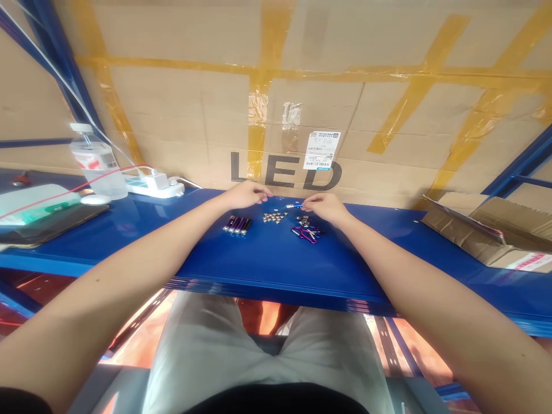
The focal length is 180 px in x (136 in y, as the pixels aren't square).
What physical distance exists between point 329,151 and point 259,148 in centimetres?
19.1

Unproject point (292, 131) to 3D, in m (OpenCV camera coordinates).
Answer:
(0.041, -0.255, 0.470)

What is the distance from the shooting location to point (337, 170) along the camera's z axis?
0.531 metres

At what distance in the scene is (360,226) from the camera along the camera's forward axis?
329 mm

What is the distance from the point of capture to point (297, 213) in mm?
476

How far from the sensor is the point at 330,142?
48.1cm

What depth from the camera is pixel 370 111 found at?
42.8cm

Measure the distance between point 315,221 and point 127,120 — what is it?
61.3 centimetres

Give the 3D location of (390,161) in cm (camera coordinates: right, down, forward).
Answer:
(31.3, -16.3, 51.3)

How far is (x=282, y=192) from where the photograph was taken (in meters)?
0.591

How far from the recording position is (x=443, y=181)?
53.7 cm

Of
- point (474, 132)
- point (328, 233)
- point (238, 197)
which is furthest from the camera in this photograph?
point (474, 132)

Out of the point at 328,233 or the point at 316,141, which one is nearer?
the point at 328,233

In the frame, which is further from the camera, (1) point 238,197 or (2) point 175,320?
(2) point 175,320

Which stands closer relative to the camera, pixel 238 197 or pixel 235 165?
pixel 238 197

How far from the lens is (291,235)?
1.252ft

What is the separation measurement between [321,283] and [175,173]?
572 millimetres

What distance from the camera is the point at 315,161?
51.8cm

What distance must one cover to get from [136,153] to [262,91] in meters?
0.436

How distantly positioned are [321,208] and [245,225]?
0.549 feet

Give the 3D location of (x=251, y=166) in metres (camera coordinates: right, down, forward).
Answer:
(-0.075, -0.161, 0.546)

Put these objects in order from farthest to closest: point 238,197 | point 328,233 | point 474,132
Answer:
point 474,132 > point 328,233 > point 238,197

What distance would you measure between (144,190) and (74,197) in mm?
141
